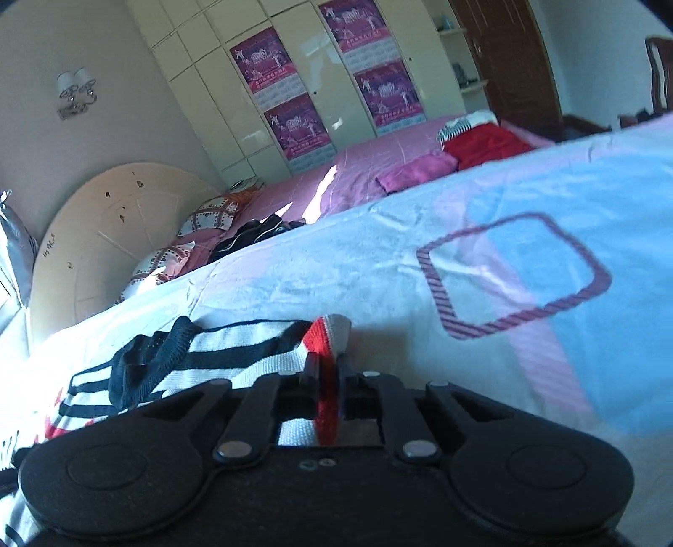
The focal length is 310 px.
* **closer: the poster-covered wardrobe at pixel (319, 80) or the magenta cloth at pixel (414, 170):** the magenta cloth
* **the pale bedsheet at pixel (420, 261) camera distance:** 0.2 meters
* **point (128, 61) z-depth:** 1.6 meters
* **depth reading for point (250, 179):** 2.5 meters
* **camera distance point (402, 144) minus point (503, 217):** 1.2 meters
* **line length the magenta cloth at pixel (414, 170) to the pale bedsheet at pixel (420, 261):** 0.9 meters
